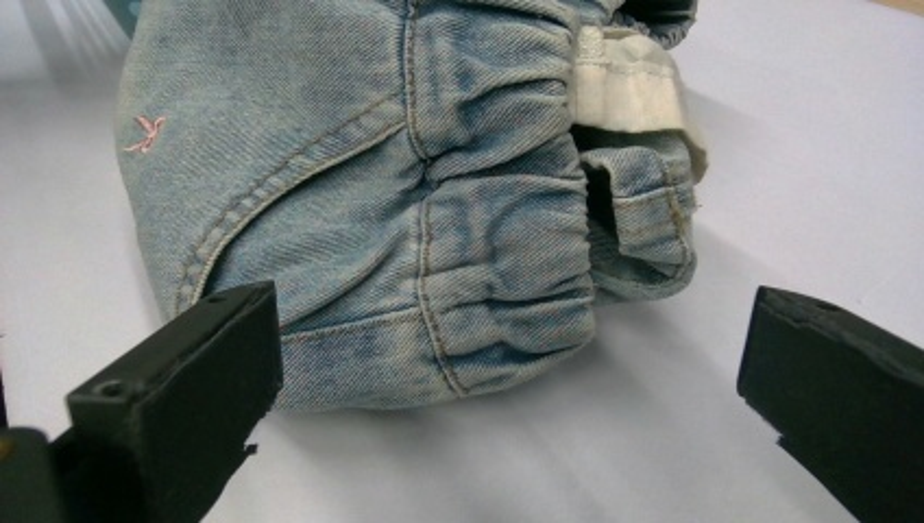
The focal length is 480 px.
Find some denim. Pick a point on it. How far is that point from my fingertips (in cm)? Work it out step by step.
Where the fingertips would meet: at (498, 289), depth ≈ 11.2 cm
Denim: at (365, 168), depth ≈ 13.1 cm
Forward = object depth - fingertip depth = 13.1 - 11.2 = 1.9 cm
Right of the fingertips ≈ -3.5 cm
Down from the fingertips ≈ -3.2 cm
Straight-line distance = sqrt(forward^2 + right^2 + down^2) = sqrt(1.9^2 + (-3.5)^2 + (-3.2)^2) = 5.1 cm
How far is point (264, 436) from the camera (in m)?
0.15
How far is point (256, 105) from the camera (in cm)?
14.4
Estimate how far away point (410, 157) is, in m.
0.13
